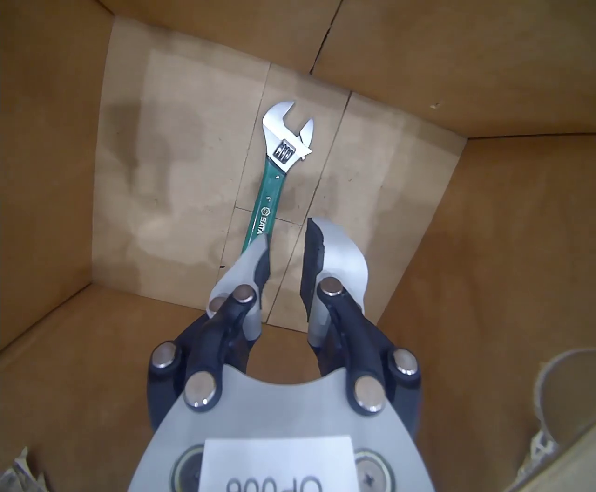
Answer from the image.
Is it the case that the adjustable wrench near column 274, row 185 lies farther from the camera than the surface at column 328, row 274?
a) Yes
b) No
a) Yes
